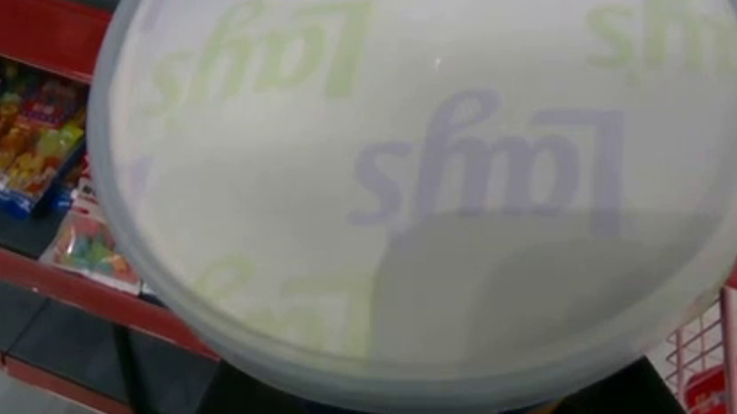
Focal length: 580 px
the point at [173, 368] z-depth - 101cm.
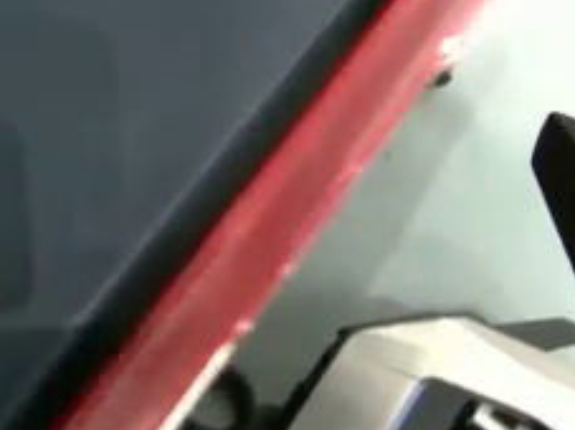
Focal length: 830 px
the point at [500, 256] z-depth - 128cm.
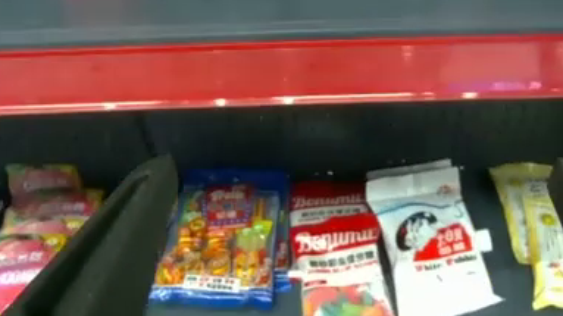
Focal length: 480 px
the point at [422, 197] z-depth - 67cm.
